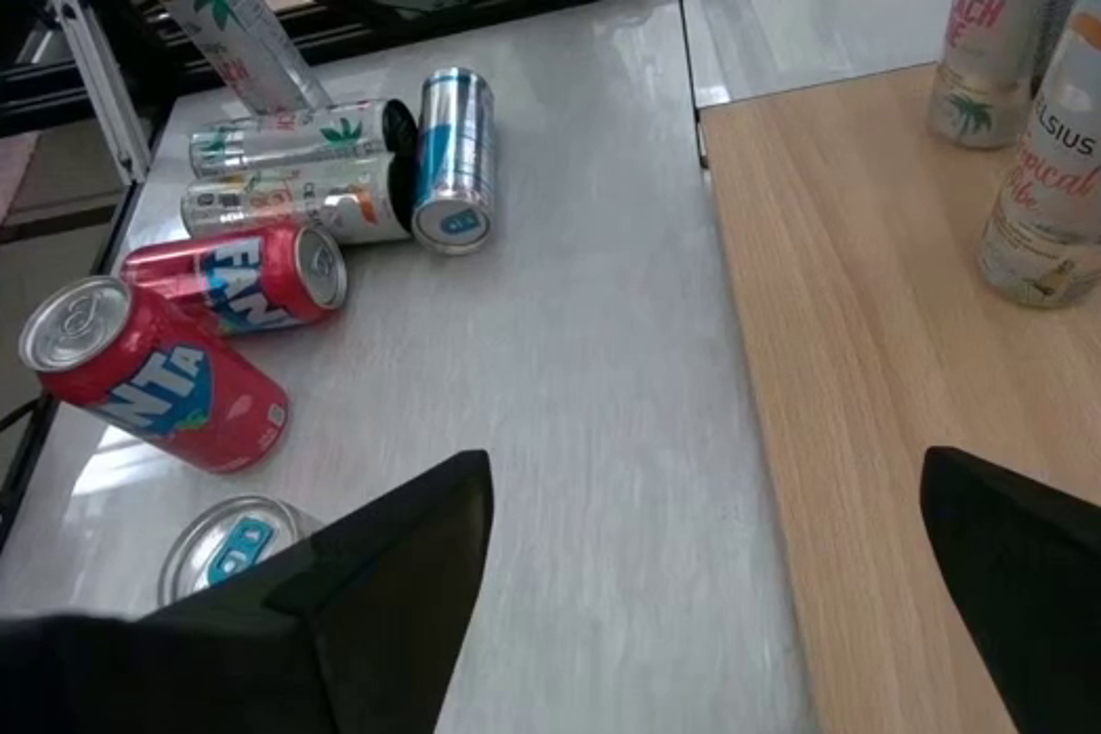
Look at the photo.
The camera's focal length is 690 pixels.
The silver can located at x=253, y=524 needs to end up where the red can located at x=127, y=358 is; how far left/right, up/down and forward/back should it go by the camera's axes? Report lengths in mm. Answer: 102 left, 62 up and 74 forward
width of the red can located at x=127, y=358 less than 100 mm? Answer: yes
